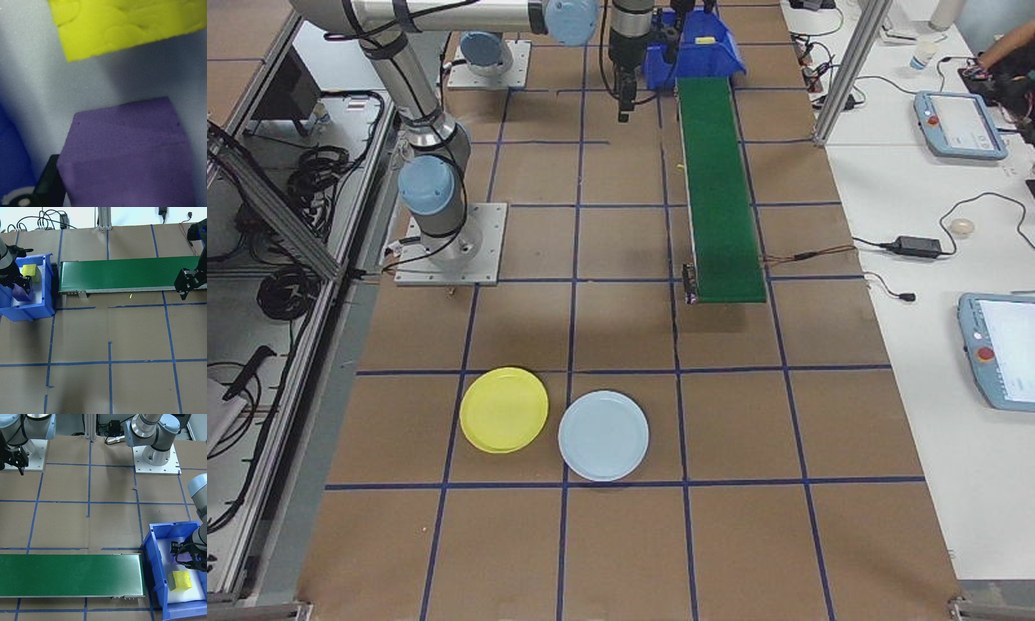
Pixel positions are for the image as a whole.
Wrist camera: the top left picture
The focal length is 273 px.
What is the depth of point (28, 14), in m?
0.159
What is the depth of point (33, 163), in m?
0.186
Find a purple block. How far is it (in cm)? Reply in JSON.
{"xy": [127, 160], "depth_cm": 12.8}
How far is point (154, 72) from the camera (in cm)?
17.3
